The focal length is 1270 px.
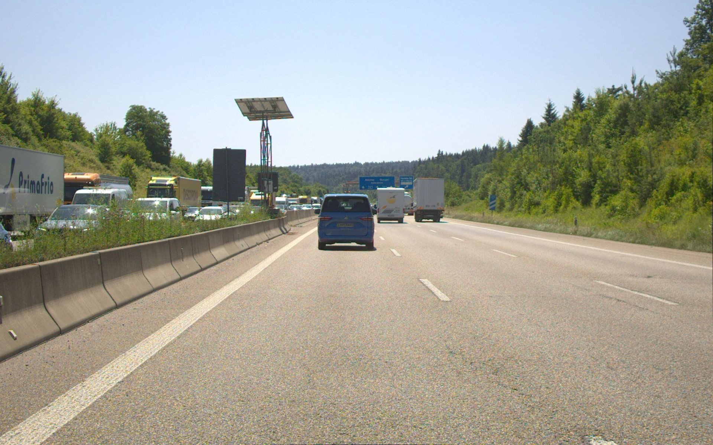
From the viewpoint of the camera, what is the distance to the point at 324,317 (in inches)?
647

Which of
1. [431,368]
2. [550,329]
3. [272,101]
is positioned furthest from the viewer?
[272,101]

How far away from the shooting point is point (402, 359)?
12236 millimetres

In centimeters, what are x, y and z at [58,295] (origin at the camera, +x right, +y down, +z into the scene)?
(-337, 88, 1453)

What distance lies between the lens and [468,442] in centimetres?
802

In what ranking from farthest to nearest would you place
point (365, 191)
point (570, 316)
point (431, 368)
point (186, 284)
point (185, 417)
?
1. point (365, 191)
2. point (186, 284)
3. point (570, 316)
4. point (431, 368)
5. point (185, 417)

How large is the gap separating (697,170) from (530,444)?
211 feet

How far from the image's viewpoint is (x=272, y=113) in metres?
71.9

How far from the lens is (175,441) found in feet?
26.2

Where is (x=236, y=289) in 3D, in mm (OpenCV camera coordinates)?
(-1973, 1193, 21365)

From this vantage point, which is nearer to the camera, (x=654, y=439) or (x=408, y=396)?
(x=654, y=439)

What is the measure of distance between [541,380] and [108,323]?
6.50m

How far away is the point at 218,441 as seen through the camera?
7.93 metres

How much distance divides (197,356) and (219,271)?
14284 mm

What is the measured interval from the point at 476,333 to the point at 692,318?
3.81 meters

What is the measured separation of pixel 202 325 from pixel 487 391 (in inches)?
230

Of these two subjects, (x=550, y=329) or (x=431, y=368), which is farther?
(x=550, y=329)

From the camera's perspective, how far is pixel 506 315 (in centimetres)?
1719

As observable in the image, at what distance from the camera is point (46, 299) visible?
14.0 meters

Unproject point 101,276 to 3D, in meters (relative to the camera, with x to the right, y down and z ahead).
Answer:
(-3.36, 0.77, 16.91)

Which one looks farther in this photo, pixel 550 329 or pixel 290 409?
pixel 550 329

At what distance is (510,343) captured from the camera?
13652mm

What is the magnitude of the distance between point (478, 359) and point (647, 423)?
3.57 metres
